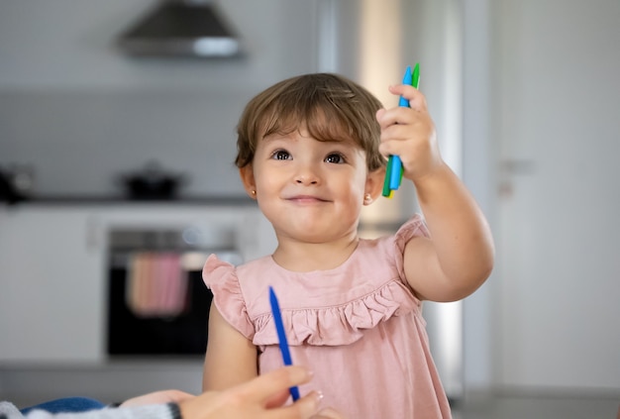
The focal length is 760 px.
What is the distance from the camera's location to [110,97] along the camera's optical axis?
4414 mm

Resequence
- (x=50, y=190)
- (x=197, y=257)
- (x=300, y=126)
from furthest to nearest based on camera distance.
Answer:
(x=50, y=190), (x=197, y=257), (x=300, y=126)

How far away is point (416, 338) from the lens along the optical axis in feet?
3.40

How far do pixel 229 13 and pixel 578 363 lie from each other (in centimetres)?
271

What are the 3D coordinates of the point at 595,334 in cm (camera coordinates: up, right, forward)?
(-62, 141, 377)

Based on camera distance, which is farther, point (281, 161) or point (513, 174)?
point (513, 174)

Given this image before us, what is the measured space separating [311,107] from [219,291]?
28 cm

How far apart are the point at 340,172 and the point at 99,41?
3.73 metres

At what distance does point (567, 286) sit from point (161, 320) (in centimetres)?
198

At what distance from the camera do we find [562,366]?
3.79m

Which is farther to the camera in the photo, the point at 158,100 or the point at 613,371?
the point at 158,100

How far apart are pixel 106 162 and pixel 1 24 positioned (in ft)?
3.38

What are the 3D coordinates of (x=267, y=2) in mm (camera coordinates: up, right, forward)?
(1207, -245, 4461)

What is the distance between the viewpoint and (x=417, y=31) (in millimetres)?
3500

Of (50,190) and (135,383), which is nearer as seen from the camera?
(135,383)

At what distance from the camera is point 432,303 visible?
3373 millimetres

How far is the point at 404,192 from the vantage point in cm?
342

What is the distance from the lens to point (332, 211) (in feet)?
3.37

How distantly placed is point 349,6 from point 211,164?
1320mm

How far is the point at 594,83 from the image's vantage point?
3807mm

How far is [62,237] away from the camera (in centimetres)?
356

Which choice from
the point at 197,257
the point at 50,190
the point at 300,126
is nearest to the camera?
the point at 300,126

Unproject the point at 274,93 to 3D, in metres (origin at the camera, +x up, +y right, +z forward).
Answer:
(0.16, -0.05, 1.09)
